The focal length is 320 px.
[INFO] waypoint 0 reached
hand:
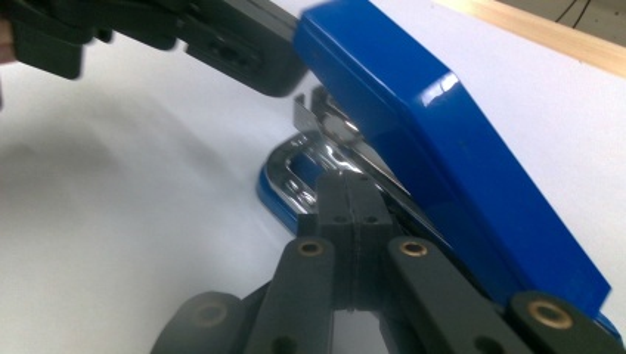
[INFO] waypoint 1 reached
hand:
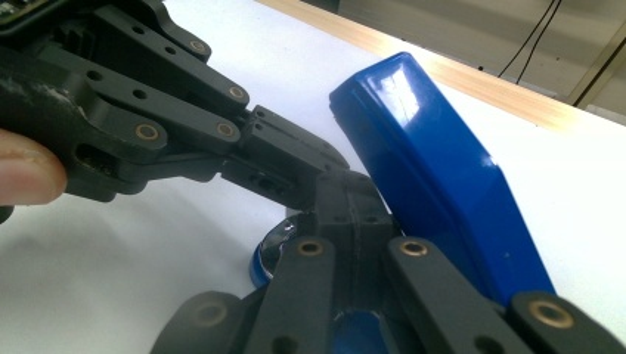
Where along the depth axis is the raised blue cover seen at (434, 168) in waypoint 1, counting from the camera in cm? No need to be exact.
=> 7 centimetres
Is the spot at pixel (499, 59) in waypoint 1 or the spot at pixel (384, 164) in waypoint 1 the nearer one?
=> the spot at pixel (384, 164) in waypoint 1
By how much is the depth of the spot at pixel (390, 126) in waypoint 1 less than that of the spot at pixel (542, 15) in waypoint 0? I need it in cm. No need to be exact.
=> 98 centimetres
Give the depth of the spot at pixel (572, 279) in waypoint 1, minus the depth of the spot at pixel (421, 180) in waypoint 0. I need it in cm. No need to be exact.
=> 7 centimetres
